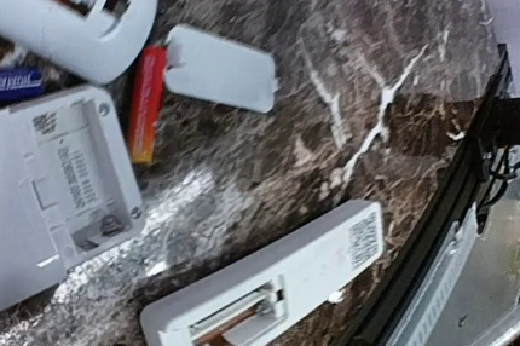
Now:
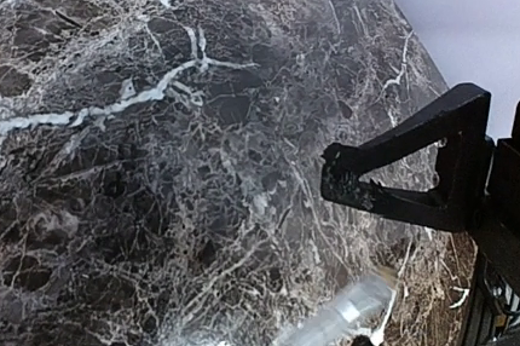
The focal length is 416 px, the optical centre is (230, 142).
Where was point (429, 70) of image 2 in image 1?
out of view
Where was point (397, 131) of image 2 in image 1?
moved
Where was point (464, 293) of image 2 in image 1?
[460, 134]
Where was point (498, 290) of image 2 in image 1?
[488, 155]
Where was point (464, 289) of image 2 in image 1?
[460, 131]
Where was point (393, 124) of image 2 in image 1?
out of view
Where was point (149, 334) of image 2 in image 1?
out of view
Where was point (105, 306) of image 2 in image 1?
out of view
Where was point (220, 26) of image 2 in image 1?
out of view
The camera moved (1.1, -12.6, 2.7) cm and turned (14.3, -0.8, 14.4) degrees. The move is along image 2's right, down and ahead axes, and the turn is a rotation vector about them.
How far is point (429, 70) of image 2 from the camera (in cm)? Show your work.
In image 1: out of view, so can't triangulate
Estimated depth ~ 50.2 cm
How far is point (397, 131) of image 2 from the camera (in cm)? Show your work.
In image 1: it moved, so can't triangulate
Estimated depth ~ 15.2 cm
